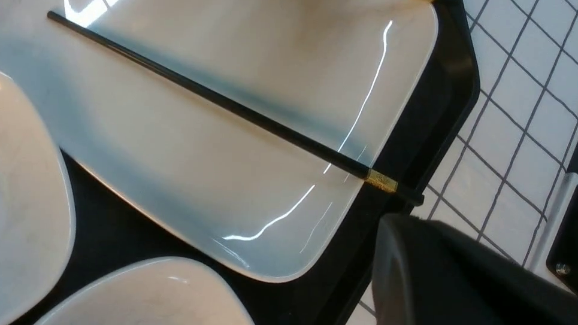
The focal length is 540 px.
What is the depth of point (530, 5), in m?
0.441
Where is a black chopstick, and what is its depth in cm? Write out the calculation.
Pixel: (293, 137)
Endpoints: (48, 11), (421, 202)
Span in the image = √((421 - 48)² + (202 - 11)²) = 419 px
True span ≈ 24.0 cm
Distance from the camera = focal length · true span / span in the image = 540 · 24.0 / 419 = 30.9 cm
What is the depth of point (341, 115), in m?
0.343
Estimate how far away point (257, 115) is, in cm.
31.8
